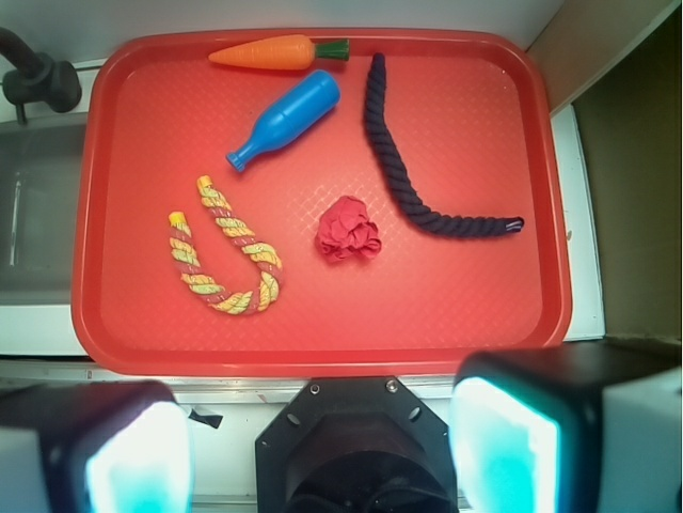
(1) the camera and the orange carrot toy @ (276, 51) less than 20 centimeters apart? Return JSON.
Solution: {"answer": false}
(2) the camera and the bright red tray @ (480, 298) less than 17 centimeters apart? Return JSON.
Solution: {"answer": false}
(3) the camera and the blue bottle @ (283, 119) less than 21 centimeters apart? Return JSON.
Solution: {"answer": false}
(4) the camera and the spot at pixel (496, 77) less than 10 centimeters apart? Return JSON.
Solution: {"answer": false}
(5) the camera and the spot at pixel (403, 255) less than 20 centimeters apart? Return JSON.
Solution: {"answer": false}
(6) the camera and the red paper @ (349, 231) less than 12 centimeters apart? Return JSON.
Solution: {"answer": false}
